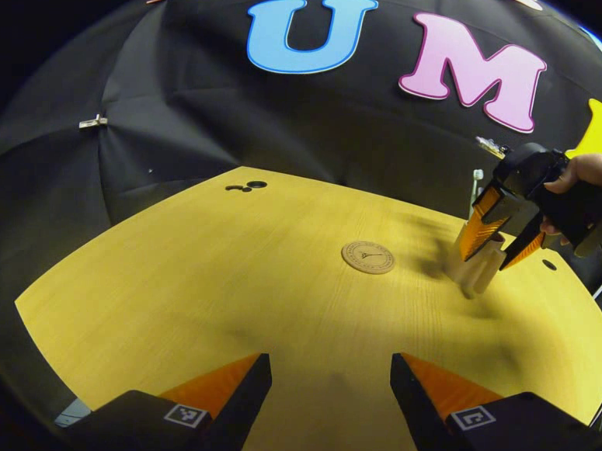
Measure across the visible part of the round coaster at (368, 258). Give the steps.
Real size ≈ 9.0 cm
Opposite edges: (341, 252), (394, 262)
Size in the image = √((394 - 341)² + (262 - 252)²) = 54 px
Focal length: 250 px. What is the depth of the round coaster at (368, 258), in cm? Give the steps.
Depth = focal length × real size / size in the image = 250 × 9.0 / 54 = 41.7 cm
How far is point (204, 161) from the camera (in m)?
0.630
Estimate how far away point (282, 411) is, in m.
0.166
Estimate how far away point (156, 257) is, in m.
0.299
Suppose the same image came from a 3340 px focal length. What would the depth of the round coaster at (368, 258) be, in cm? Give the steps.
Depth = focal length × real size / size in the image = 3340 × 9.0 / 54 = 556.7 cm
